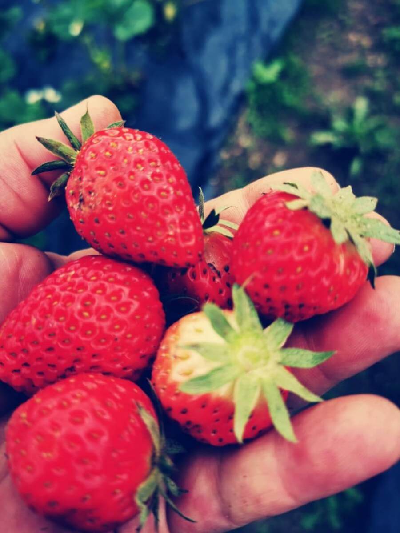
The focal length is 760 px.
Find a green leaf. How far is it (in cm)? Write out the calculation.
Pixel: (244, 402)
Edges: (238, 441), (249, 375)
Size in the image = sqrt((249 - 238)^2 + (441 - 375)^2) = 67 px
Real size: about 1.4 cm
Distance = focal length * real size / size in the image = 760 * 1.4 / 67 = 15.9 cm
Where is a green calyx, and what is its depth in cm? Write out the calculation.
Pixel: (253, 364)
Edges: (211, 304), (295, 440)
Size in the image = sqrt((295 - 211)^2 + (440 - 304)^2) = 160 px
Real size: about 3.3 cm
Distance = focal length * real size / size in the image = 760 * 3.3 / 160 = 15.7 cm
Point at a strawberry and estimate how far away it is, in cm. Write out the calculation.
Pixel: (230, 373)
Edges: (154, 370), (330, 356)
Size in the image = sqrt((330 - 154)^2 + (370 - 356)^2) = 177 px
Real size: about 3.7 cm
Distance = focal length * real size / size in the image = 760 * 3.7 / 177 = 15.9 cm
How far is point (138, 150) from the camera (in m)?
0.17
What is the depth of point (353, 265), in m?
0.16
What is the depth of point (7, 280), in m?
0.20
